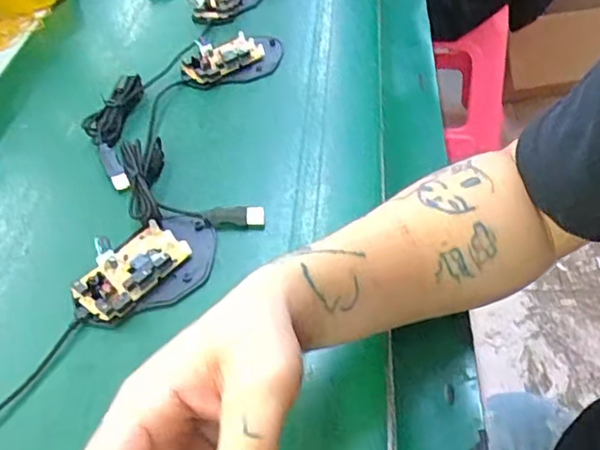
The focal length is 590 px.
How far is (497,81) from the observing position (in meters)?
1.353

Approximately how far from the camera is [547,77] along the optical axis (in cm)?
171.6

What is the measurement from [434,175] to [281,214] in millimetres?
146

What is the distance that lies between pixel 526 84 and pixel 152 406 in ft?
5.465

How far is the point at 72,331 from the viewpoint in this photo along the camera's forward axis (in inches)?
15.81

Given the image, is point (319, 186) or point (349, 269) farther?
point (319, 186)

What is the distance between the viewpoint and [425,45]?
1.973 feet

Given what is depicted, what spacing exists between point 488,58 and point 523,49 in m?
0.366

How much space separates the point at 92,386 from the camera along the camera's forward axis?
0.378 m

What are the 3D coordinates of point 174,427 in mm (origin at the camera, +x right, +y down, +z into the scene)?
(-48, 77, 225)

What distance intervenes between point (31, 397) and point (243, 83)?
35.2 centimetres

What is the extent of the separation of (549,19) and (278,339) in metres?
1.651

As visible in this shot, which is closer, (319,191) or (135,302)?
(135,302)

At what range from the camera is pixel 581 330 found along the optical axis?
122.4 centimetres

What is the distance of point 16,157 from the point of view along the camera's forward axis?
542 millimetres

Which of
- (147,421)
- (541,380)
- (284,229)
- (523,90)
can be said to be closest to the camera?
(147,421)

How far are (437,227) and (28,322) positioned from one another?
11.45 inches

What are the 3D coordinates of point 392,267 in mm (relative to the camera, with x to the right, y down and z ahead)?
(51, 23, 320)

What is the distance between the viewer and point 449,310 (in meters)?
0.355

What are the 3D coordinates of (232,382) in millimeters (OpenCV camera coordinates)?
(-26, 61, 228)

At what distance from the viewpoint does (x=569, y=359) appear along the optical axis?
118.9 centimetres

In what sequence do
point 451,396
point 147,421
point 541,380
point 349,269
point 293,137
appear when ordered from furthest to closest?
point 541,380
point 293,137
point 451,396
point 349,269
point 147,421

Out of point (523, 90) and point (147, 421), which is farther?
point (523, 90)
